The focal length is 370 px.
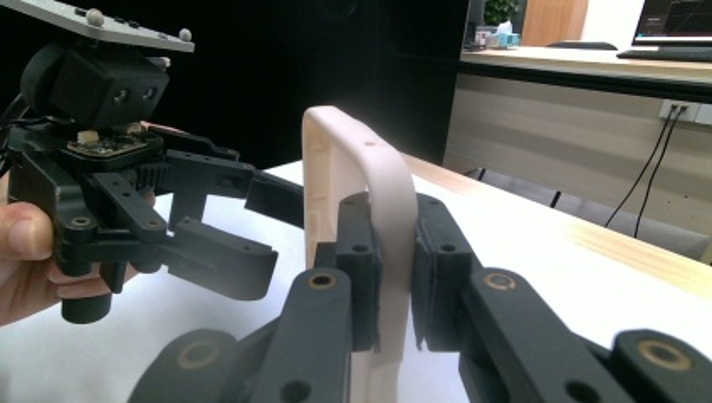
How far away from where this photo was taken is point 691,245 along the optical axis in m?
1.18

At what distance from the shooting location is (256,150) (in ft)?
4.75

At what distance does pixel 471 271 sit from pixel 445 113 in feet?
4.46

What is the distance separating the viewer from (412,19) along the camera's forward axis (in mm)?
1351

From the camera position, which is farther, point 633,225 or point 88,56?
point 633,225

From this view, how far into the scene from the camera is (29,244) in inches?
5.57

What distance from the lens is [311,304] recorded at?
6.0cm

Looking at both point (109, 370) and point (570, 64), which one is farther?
point (570, 64)

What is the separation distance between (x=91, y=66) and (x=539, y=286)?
0.34 meters

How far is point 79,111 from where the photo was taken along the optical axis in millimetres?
169

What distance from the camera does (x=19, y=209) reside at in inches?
5.69

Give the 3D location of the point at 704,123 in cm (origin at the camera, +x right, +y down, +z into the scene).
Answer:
(101.3, -22.5, 105.5)

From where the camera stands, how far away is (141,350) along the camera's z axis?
262mm

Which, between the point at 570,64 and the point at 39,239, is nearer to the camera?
the point at 39,239

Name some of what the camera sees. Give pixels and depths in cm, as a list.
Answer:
- thin wall (395, 219): 8.8 cm

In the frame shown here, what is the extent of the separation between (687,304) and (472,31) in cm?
196.1

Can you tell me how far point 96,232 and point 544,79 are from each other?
1.16 metres

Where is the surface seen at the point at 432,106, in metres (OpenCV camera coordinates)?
(0.292, -0.357, 1.384)
